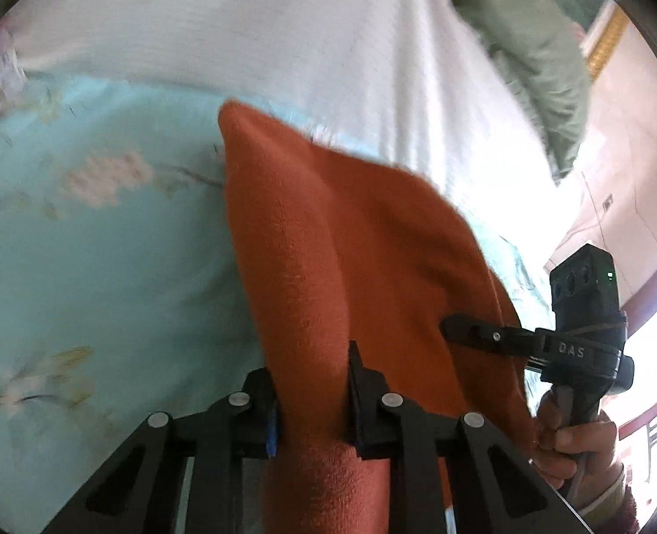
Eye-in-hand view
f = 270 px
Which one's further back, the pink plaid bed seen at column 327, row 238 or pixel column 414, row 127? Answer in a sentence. I don't see any pink plaid bed in this image.
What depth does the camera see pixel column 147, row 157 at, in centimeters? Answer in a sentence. It's roughly 18.6 centimetres from the lens.
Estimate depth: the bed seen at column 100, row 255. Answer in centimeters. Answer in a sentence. The bed seen at column 100, row 255 sits about 13.5 centimetres away.
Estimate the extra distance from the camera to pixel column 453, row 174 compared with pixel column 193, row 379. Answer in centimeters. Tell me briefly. 28.4 centimetres more distance.
